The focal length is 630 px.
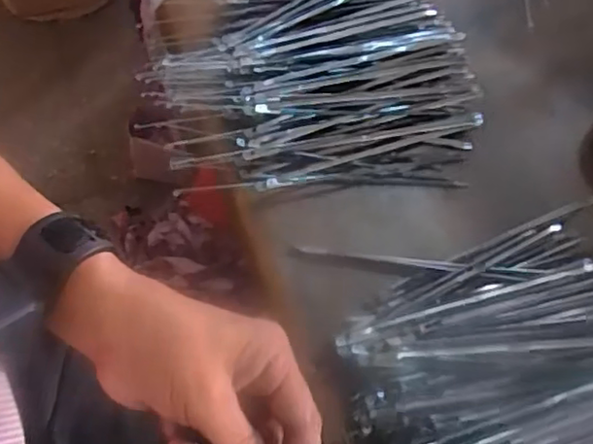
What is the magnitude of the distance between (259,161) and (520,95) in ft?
0.753

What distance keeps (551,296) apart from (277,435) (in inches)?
9.36

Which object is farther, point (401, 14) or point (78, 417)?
point (401, 14)

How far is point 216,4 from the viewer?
20.89 inches

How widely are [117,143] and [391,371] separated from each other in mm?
887

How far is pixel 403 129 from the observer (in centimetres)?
51.0

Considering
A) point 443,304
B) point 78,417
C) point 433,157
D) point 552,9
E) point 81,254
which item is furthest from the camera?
point 552,9

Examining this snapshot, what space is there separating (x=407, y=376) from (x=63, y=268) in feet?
0.752

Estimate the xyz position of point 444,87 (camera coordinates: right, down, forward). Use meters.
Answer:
(0.112, -0.109, 0.524)

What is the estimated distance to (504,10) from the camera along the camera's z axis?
23.01 inches

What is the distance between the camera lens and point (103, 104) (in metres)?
1.197

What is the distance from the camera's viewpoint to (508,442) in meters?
0.408

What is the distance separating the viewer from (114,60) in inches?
47.56

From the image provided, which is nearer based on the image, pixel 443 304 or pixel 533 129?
pixel 443 304

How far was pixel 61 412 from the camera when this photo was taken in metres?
0.375

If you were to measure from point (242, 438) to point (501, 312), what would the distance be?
8.96 inches

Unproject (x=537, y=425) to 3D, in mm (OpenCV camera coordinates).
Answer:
(134, 117, 416)

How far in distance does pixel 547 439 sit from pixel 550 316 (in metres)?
0.082

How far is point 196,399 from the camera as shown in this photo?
0.919 ft

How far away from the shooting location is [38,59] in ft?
3.980

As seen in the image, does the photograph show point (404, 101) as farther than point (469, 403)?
Yes

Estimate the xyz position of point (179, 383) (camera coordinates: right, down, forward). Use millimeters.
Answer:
(-54, 71, 280)

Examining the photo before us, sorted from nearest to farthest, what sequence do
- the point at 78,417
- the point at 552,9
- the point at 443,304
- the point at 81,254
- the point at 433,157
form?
the point at 81,254
the point at 78,417
the point at 443,304
the point at 433,157
the point at 552,9
